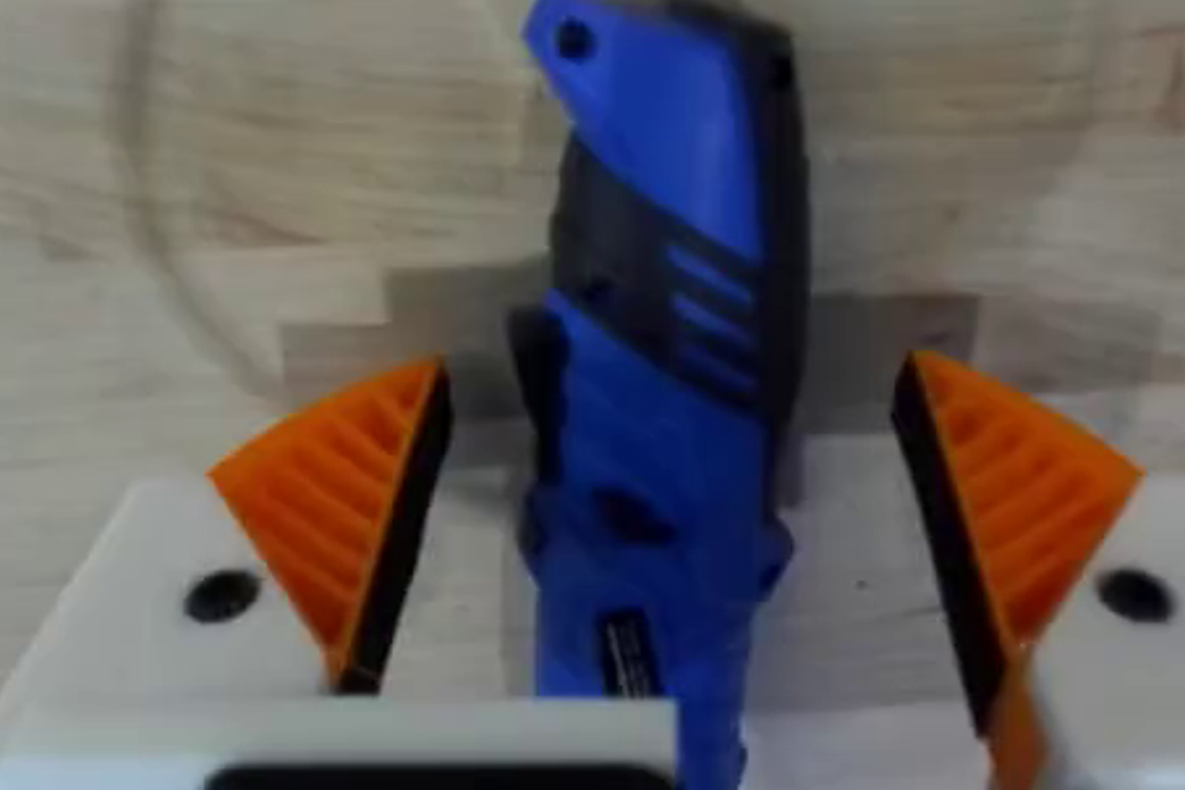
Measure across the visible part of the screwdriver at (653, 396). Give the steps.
Physical span: about 5.1 cm
Edges: (521, 391), (793, 403)
Span in pixels = sqrt((793 - 521)^2 + (403 - 391)^2) = 272 px
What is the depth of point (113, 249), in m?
0.189
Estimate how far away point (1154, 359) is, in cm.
21.1
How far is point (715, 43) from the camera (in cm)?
14.6
